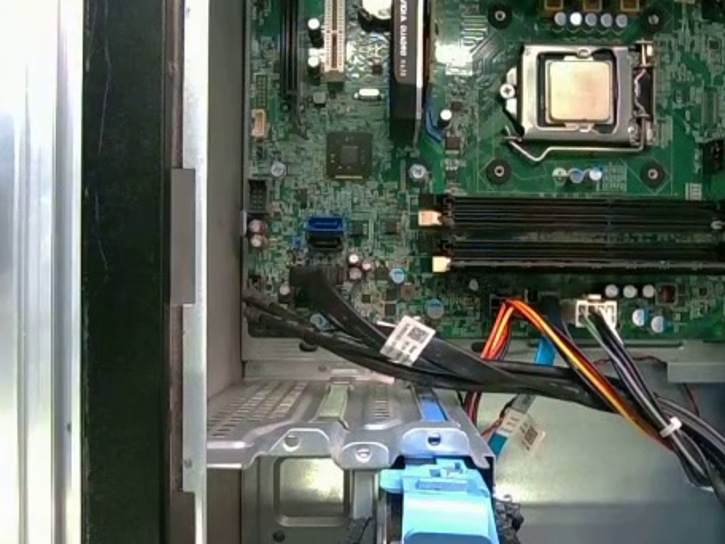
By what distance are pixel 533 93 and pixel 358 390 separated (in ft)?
0.53

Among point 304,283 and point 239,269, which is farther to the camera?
point 239,269

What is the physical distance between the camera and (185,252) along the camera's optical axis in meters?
0.15

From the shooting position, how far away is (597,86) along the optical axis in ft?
0.96

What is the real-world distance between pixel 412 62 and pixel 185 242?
123 mm

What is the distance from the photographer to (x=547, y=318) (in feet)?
0.86

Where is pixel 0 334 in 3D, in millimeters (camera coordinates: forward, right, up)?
(319, -180, -31)

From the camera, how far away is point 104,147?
5.67 inches

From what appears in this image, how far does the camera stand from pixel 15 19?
1.060 ft

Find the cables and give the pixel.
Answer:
(603, 382)

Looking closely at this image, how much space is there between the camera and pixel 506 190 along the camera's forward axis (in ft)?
0.98

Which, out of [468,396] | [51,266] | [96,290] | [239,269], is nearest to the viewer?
[96,290]

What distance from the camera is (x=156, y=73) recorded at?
144 millimetres

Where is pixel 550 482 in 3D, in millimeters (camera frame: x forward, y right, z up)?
(313, 96, -108)

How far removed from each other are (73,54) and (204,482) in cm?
25.6

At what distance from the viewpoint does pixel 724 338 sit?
296 millimetres

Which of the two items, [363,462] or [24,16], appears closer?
[363,462]

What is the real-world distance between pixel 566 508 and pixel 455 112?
8.12 inches
